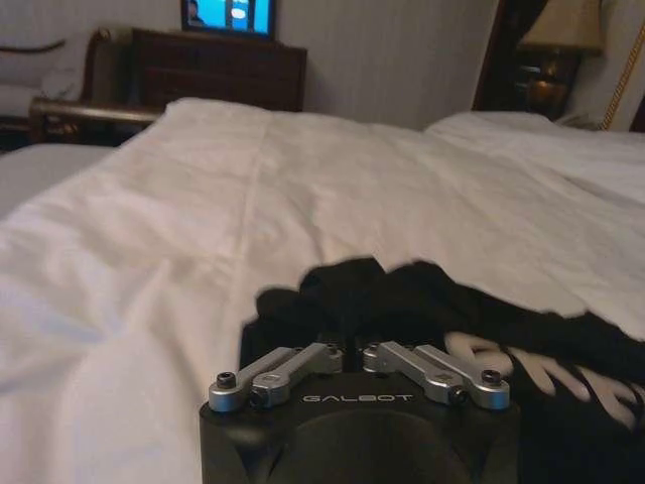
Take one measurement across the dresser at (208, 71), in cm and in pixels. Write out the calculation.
Real size ≈ 110.6 cm
Opposite edges: (135, 67), (303, 78)
Apparent size = √((303 − 135)² + (78 − 67)²) = 168 px
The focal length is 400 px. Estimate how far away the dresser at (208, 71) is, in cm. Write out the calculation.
Depth = focal length × real size ÷ apparent size = 400 × 110.6 ÷ 168 = 263.3 cm
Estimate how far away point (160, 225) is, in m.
0.456
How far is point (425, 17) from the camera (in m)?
3.109
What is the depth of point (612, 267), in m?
0.526
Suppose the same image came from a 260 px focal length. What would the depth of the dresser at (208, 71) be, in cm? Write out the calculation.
Depth = focal length × real size ÷ apparent size = 260 × 110.6 ÷ 168 = 171.2 cm
